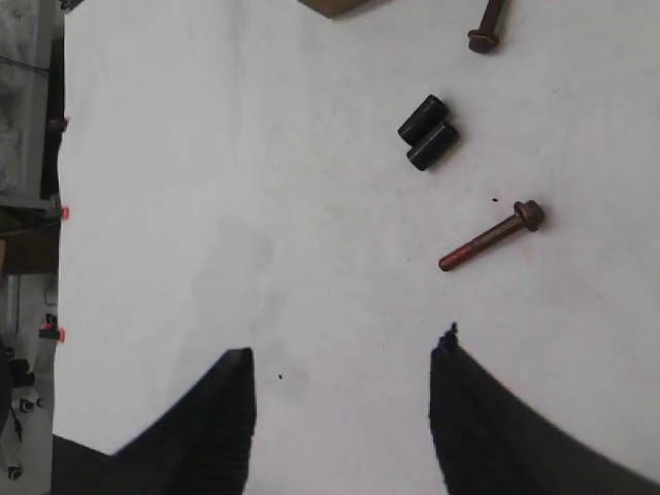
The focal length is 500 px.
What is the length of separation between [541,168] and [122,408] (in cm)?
53.1

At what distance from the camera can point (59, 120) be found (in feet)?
2.48

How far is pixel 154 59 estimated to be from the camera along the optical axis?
0.61 m

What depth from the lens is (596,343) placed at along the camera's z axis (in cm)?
28.8

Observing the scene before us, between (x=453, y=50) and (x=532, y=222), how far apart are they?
141mm

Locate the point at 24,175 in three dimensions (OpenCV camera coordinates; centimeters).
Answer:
(-147.0, -23.9, 241.2)

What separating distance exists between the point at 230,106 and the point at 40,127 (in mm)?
2406

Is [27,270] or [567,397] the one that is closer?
[567,397]

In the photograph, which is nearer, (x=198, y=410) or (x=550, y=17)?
(x=198, y=410)

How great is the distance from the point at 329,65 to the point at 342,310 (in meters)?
0.21

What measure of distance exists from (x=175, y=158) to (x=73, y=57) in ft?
1.06

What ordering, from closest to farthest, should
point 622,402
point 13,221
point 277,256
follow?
point 622,402 → point 277,256 → point 13,221

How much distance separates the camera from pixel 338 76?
42.5 cm

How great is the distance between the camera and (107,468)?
0.07 metres

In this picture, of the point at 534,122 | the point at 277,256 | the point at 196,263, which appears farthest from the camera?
the point at 196,263

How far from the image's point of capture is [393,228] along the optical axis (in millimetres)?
378

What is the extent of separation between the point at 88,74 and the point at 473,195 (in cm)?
60.6

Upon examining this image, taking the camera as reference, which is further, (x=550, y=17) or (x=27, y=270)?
(x=27, y=270)

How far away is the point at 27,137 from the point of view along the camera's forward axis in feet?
7.99

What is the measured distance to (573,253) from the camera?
300 mm

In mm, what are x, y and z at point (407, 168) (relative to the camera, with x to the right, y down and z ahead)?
(54, -43, 375)

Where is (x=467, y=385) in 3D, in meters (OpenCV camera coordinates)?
(0.025, 0.029, 0.094)

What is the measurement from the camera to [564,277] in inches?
11.87
